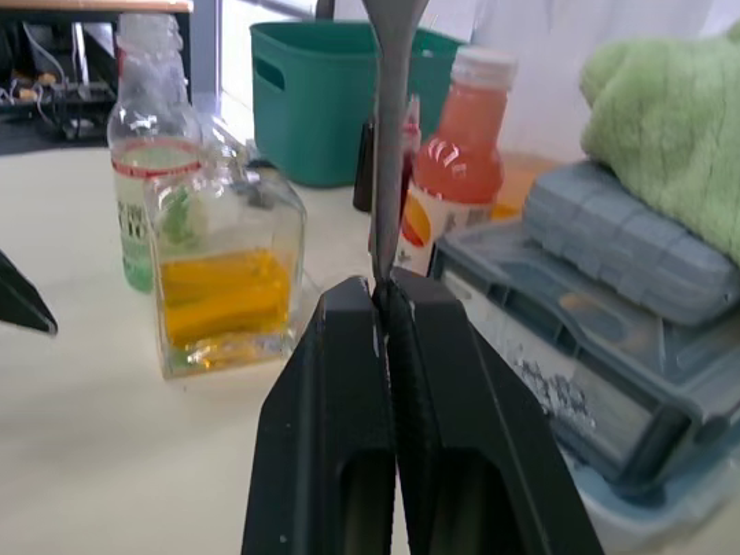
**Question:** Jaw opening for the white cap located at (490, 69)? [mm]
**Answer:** 24 millimetres

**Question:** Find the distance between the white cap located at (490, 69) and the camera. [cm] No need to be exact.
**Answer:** 33 centimetres

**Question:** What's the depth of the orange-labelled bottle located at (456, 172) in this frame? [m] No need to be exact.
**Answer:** 0.36 metres

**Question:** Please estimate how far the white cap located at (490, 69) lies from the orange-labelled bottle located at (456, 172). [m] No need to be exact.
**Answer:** 0.07 metres

